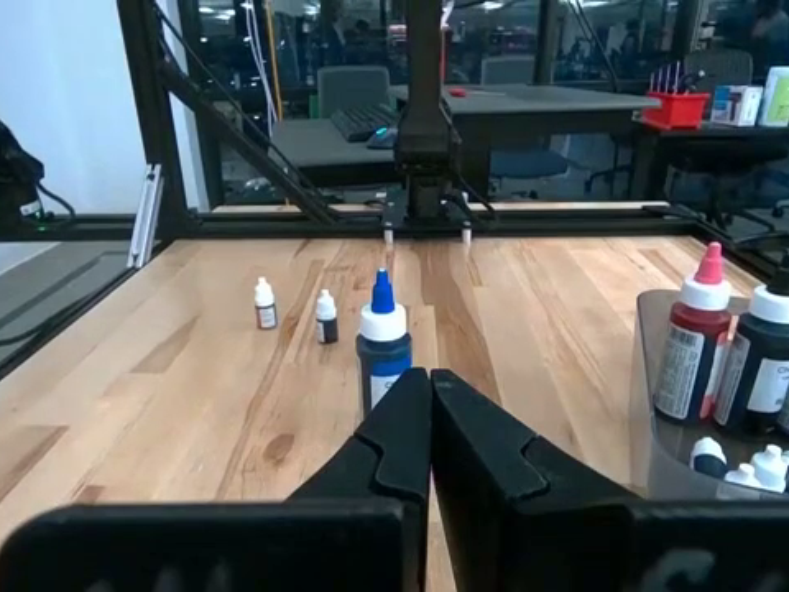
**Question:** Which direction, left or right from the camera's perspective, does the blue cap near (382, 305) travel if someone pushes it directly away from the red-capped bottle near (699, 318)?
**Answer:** left

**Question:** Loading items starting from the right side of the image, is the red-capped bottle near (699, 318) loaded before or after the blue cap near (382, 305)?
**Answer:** before

